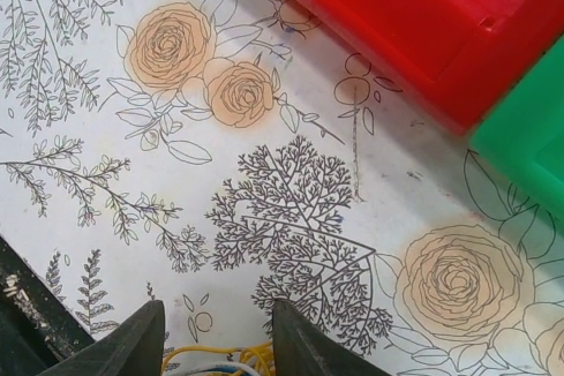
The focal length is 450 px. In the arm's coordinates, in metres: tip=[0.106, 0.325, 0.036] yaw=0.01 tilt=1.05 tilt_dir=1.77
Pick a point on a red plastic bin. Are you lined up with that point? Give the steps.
Red plastic bin: pixel (456, 36)
Spot straight below the gripper: (237, 313)
Error right in the picture ≈ 0.073 m
Error up in the picture ≈ 0.070 m
Picture right, in the arm's axes = (cos(yaw), sin(yaw)) = (cos(0.01), sin(0.01)) = (1.000, 0.010)
Picture up, in the arm's axes = (-sin(yaw), cos(yaw)) = (-0.010, 1.000)
Move = error right · picture right + error up · picture up = 0.073 · (1.000, 0.010) + 0.070 · (-0.010, 1.000) = (0.072, 0.071) m
Goal = tip + move = (0.106, 0.325) + (0.072, 0.071) = (0.178, 0.396) m
Length of the move = √(0.072² + 0.071²) = 0.101 m
Lined up (within 0.02 m)? 0.101 ≥ 0.02, so no
